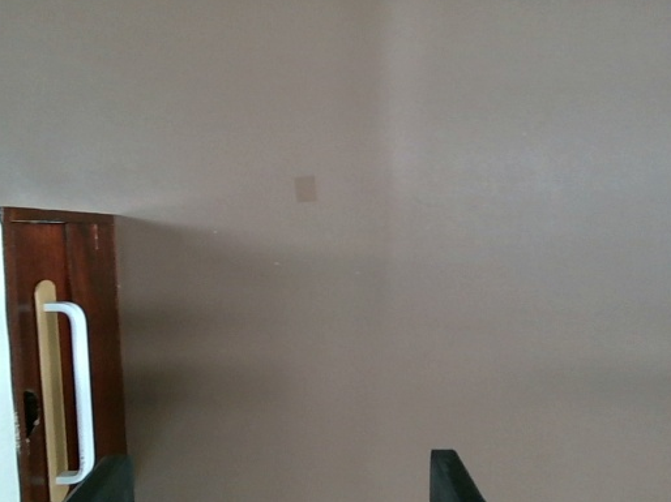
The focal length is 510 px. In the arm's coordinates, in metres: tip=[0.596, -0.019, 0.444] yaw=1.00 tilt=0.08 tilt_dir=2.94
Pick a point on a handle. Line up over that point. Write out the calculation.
Handle: at (81, 386)
Where the gripper would land: (314, 285)
Error right in the picture ≈ -0.207 m
Error up in the picture ≈ -0.074 m
Picture right, in the arm's axes = (cos(yaw), sin(yaw)) = (cos(1.00), sin(1.00)) = (0.540, 0.841)
Picture up, in the arm's axes = (-sin(yaw), cos(yaw)) = (-0.841, 0.540)
Move = error right × picture right + error up × picture up = -0.207 × (0.540, 0.841) + (-0.074) × (-0.841, 0.540) = (-0.050, -0.214) m
New position = tip + move = (0.596, -0.019) + (-0.050, -0.214) = (0.546, -0.233) m
Length of the move = √((-0.050)² + (-0.214)²) = 0.220 m
Lined up already (within 0.02 m)? 0.220 ≥ 0.02, so no
